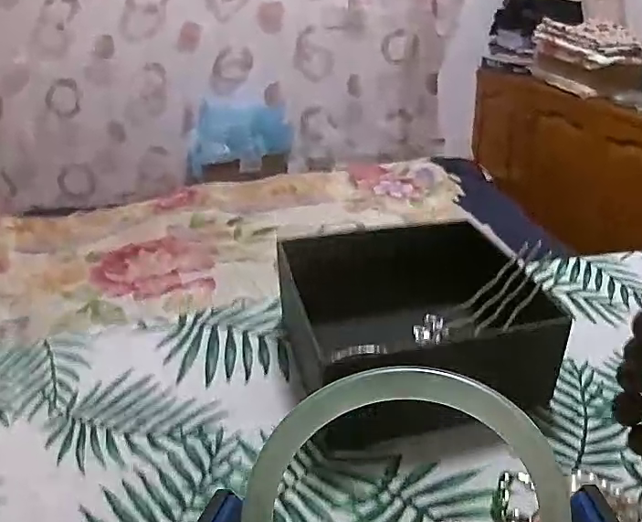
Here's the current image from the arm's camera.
Checking: how far is the spot at pixel [119, 126] from my camera right now (metres)? Answer: 1.97 m.
How far is the spot at pixel [287, 216] to the spot at pixel [119, 126] (metres)? Answer: 1.03 m.
How far back from the lens is the spot at pixel [287, 216] (metres)? Answer: 1.31 m.
